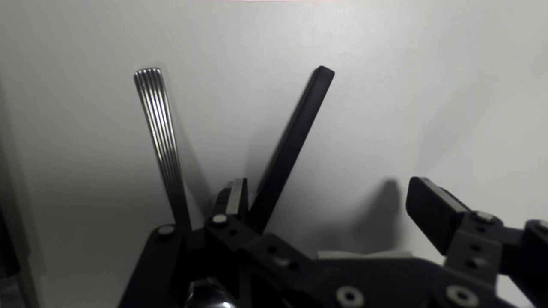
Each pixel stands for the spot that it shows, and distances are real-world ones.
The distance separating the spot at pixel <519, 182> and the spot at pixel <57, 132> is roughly 263 millimetres.
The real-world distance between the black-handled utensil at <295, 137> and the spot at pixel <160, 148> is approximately 73 millimetres.
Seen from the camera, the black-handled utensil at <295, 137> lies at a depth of 167 millimetres.
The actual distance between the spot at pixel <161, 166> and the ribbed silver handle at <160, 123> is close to 23 millimetres.
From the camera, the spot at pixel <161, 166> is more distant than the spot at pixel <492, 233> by 61 millimetres.
